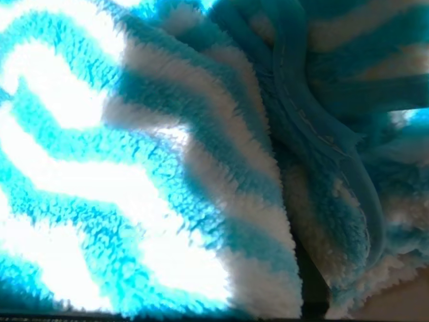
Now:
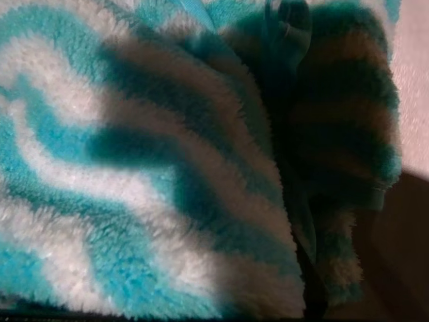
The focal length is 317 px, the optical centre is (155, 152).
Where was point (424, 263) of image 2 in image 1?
out of view
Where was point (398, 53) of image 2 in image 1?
out of view
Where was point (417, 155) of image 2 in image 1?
out of view
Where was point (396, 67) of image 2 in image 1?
out of view
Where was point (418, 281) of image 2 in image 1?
out of view
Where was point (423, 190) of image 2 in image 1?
out of view
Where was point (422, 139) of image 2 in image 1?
out of view
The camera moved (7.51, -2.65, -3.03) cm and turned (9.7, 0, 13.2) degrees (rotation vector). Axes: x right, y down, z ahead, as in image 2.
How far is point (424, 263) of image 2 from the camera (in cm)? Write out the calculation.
Same point in image 1: out of view, so can't triangulate
Depth by eye ≈ 11.0 cm
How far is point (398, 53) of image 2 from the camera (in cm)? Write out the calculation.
Same point in image 1: out of view, so can't triangulate
Depth by eye ≈ 10.1 cm
